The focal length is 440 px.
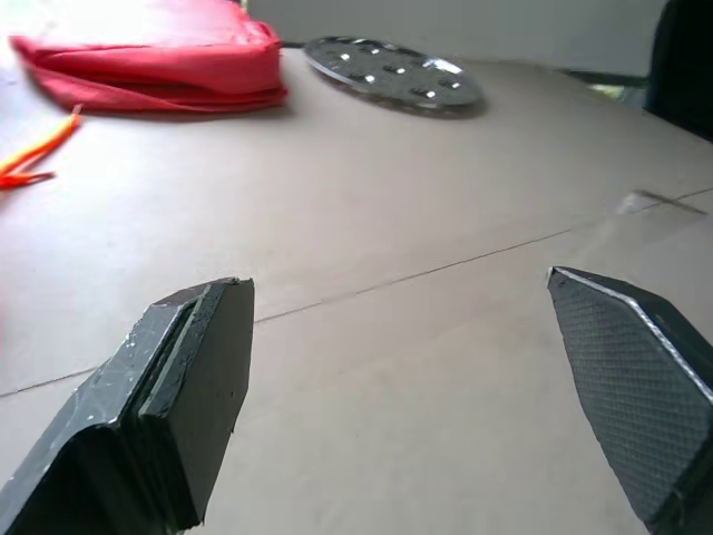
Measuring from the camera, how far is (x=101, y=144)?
0.889 ft

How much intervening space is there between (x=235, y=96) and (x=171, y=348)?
30.8 centimetres

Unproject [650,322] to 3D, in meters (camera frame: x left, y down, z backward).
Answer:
(-0.046, 0.009, -0.068)

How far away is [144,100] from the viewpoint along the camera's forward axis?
0.292 m

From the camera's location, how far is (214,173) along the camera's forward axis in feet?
0.900

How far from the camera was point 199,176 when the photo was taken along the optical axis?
0.268m

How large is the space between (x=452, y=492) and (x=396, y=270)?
0.388ft

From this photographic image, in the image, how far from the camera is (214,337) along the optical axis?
7.3cm

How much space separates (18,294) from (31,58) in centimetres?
20.8

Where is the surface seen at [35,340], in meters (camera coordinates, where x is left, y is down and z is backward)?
(0.121, 0.028, -0.162)

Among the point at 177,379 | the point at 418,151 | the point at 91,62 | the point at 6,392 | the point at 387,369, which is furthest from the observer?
the point at 418,151

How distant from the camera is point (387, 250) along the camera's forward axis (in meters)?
0.252

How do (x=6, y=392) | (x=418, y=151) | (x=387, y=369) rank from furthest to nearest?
(x=418, y=151), (x=387, y=369), (x=6, y=392)

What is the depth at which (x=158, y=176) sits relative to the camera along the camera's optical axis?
259 millimetres

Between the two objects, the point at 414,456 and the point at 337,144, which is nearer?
the point at 414,456

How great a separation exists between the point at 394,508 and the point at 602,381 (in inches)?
3.62

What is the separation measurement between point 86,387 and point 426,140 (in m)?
0.364

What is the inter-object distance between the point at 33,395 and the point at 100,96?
21.5cm

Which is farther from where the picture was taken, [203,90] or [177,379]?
[203,90]

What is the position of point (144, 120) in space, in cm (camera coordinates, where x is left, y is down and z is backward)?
(15.0, -10.2, -30.4)

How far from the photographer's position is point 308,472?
0.480ft

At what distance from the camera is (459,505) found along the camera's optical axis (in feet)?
0.484
